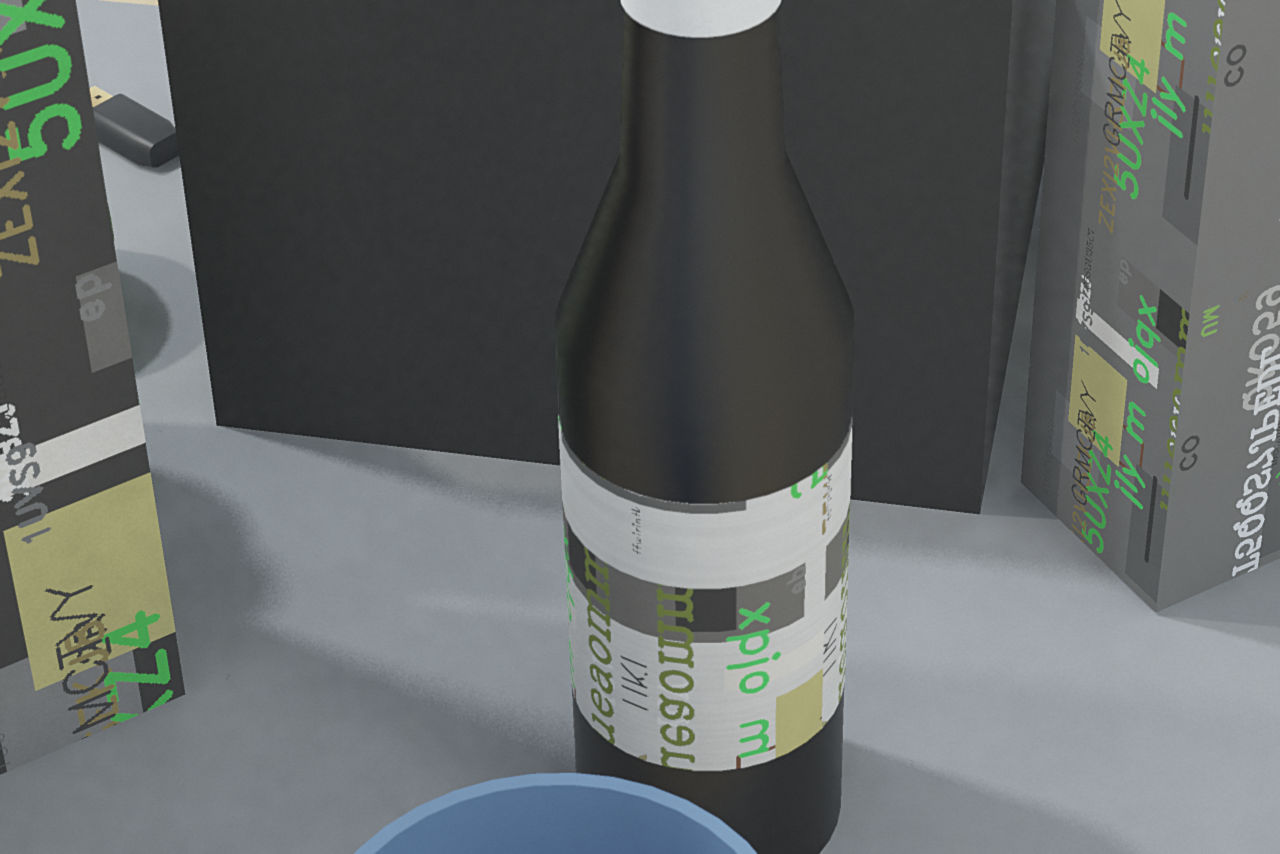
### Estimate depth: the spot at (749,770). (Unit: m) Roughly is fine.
0.67 meters.

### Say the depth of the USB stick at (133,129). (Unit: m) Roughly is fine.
0.91 meters.

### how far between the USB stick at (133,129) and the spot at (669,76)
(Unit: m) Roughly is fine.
0.37 meters.

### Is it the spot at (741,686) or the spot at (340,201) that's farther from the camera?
The spot at (340,201).

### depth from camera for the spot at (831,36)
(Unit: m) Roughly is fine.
0.71 meters.

